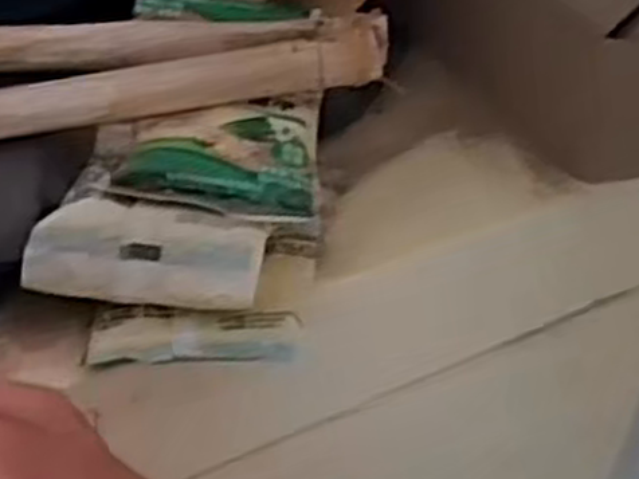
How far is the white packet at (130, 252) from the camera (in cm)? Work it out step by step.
Edges: (28, 238), (260, 270)
True span ≈ 7.3 cm
Apparent span = √((260 - 28)² + (270 - 238)²) = 234 px
Focal length ≈ 1050 px
Depth = focal length · true span / apparent span = 1050 · 7.3 / 234 = 32.8 cm
